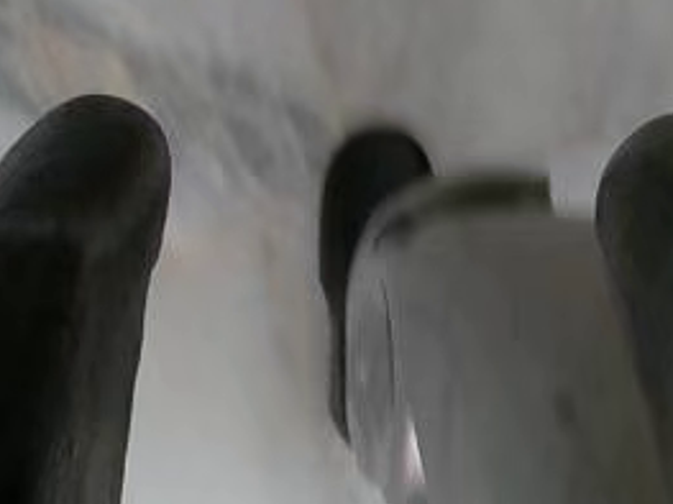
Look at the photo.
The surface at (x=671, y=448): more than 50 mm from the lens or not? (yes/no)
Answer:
Yes
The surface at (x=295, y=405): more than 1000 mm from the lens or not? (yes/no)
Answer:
No
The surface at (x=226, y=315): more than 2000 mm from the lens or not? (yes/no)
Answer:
No
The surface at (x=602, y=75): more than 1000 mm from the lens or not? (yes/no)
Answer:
No
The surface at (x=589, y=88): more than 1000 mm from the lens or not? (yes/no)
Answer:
No
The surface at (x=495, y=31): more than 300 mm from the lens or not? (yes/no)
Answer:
Yes
